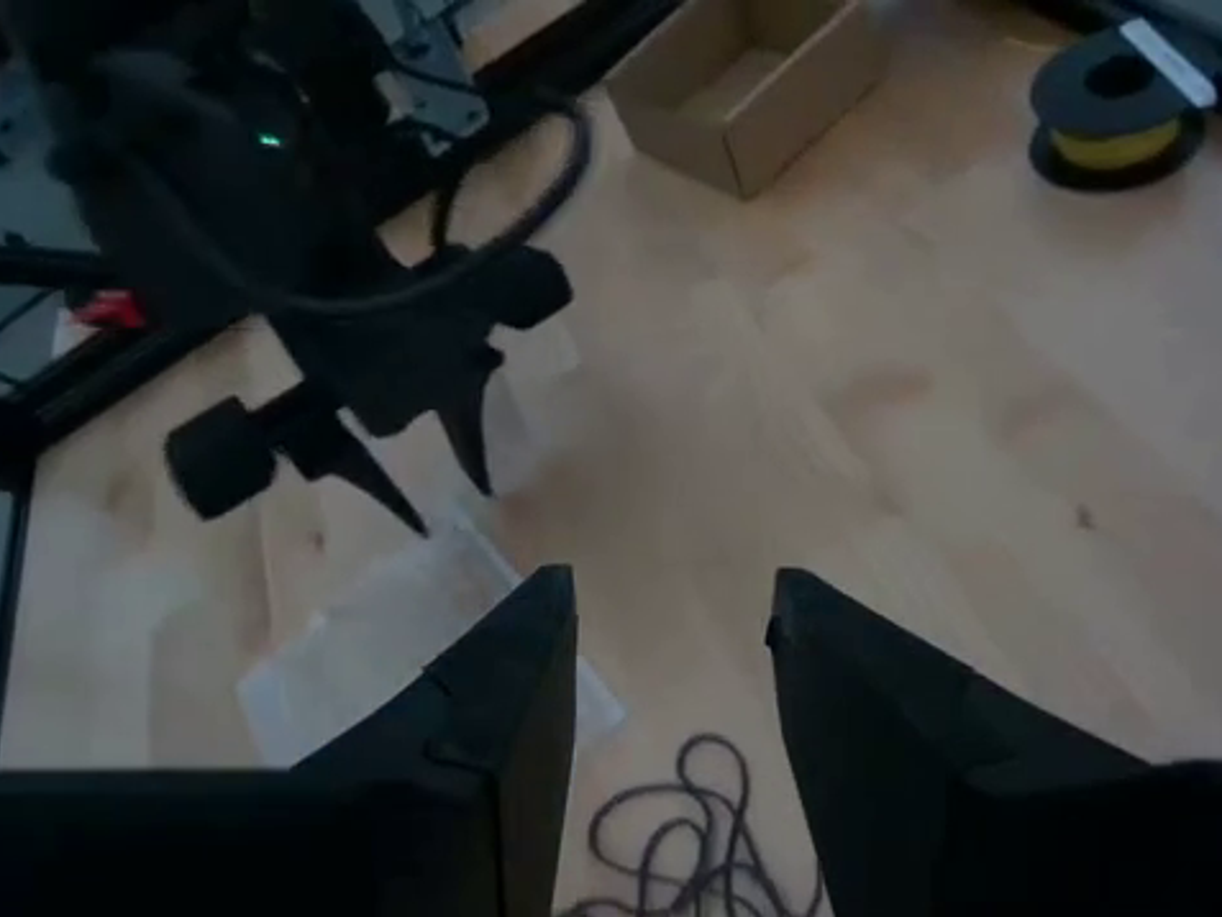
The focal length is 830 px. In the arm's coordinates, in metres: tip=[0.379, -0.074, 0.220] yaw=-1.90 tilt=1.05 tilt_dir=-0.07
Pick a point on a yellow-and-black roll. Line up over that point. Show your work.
Yellow-and-black roll: at (1120, 124)
Going straight down, the gripper lands at: (888, 882)
Offset right in the image ≈ 0.155 m
Offset up in the image ≈ 0.269 m
Image right, in the arm's axes = (cos(yaw), sin(yaw)) = (cos(-1.90), sin(-1.90)) = (-0.323, -0.946)
Image up, in the arm's axes = (-sin(yaw), cos(yaw)) = (0.946, -0.323)
Move = offset right × image right + offset up × image up = 0.155 × (-0.323, -0.946) + 0.269 × (0.946, -0.323) = (0.204, -0.234) m
Goal = tip + move = (0.379, -0.074) + (0.204, -0.234) = (0.583, -0.308) m
Distance to move = √(0.204² + (-0.234)²) = 0.310 m
Lined up before moving (within 0.02 m)? 0.310 ≥ 0.02, so no
